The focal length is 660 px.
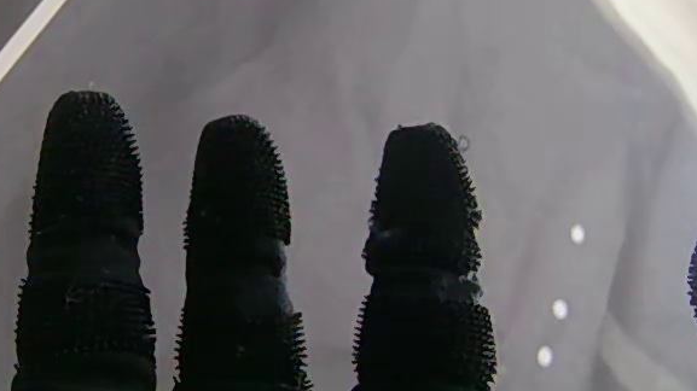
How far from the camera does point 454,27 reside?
2.261ft

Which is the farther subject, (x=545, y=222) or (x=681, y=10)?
(x=681, y=10)

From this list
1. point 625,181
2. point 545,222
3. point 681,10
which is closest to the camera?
point 545,222

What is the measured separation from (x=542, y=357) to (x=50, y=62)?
1.896ft

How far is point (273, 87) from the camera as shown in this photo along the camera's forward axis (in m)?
0.555

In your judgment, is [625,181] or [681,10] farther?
[681,10]

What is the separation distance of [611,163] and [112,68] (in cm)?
60.7

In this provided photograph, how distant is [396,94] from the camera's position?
63.8 centimetres

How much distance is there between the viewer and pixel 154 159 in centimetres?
48.8

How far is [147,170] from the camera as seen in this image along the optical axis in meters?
0.485

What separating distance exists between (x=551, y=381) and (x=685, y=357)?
254mm

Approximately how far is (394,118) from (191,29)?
0.217m

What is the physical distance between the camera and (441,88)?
67.4 centimetres

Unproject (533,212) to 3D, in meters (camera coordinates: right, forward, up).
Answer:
(0.189, 0.751, -0.017)

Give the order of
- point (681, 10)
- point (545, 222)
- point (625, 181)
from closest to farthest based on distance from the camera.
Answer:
point (545, 222), point (625, 181), point (681, 10)

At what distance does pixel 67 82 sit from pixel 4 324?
0.569ft

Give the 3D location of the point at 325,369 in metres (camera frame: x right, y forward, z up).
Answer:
(-0.023, 0.577, -0.148)

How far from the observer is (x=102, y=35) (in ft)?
1.514

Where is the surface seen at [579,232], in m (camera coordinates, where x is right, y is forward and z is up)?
(0.248, 0.796, -0.039)

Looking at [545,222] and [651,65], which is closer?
[545,222]

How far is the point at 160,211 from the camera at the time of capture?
19.30 inches

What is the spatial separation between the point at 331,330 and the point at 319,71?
0.226 m

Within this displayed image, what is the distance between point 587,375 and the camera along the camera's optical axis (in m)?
0.795
